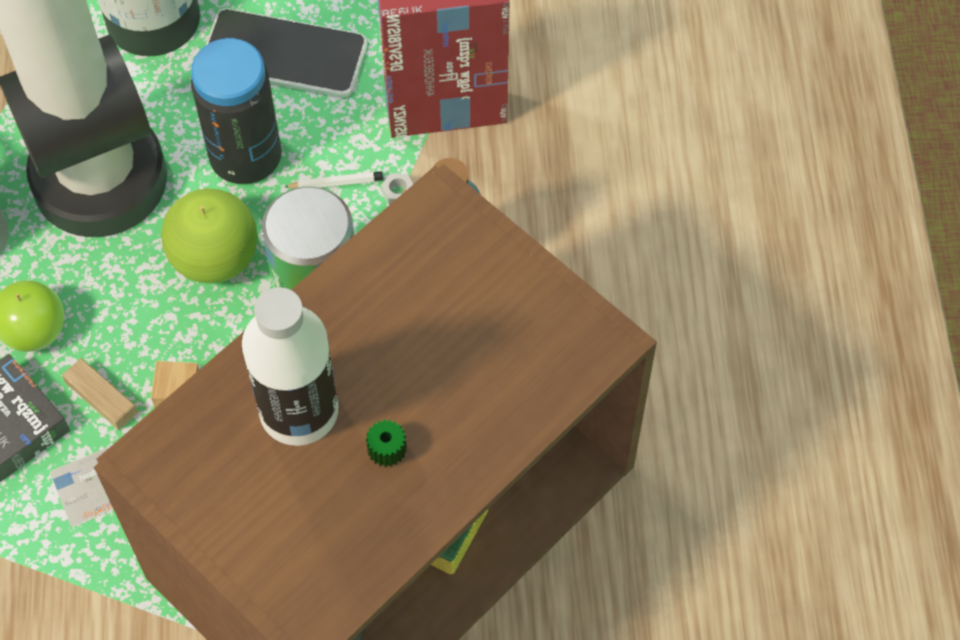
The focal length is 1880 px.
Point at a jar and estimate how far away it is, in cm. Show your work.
Pixel: (236, 111)
Edges: (199, 120), (273, 102)
Size in pixels = sqrt((273 - 199)**2 + (120 - 102)**2) = 76 px
True size ~ 6.5 cm
Depth = focal length * true size / size in pixels = 1880 * 6.5 / 76 = 160.8 cm
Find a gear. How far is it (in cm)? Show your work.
Pixel: (386, 443)
Edges: (384, 419), (388, 464)
Size in pixels = sqrt((388 - 384)**2 + (464 - 419)**2) = 45 px
True size ~ 3.1 cm
Depth = focal length * true size / size in pixels = 1880 * 3.1 / 45 = 129.5 cm
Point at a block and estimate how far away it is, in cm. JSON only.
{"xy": [100, 394], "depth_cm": 155.3}
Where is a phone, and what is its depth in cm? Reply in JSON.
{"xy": [297, 50], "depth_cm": 172.4}
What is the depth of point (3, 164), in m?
1.677
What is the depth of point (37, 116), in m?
1.513
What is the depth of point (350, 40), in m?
1.729
